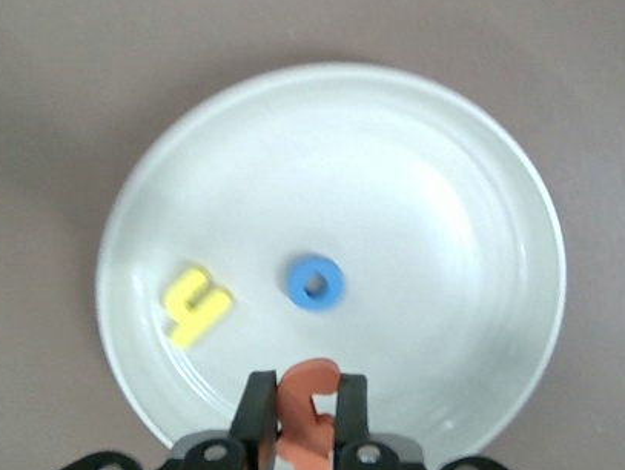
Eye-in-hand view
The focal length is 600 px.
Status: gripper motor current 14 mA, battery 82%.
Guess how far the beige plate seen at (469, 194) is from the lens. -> 26 cm
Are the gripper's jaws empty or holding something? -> Holding something
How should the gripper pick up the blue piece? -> Close the jaws gently on opposite sides of its outer edge and lift it straight up.
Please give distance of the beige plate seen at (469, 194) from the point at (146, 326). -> 15 cm
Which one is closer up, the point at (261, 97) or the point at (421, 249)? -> the point at (261, 97)
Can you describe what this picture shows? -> A black gripper holds a reddish-orange piece over a round white plate, which has a blue ring-shaped piece and a yellow letter-like piece on it.
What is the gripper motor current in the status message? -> The gripper motor current is 14 mA.
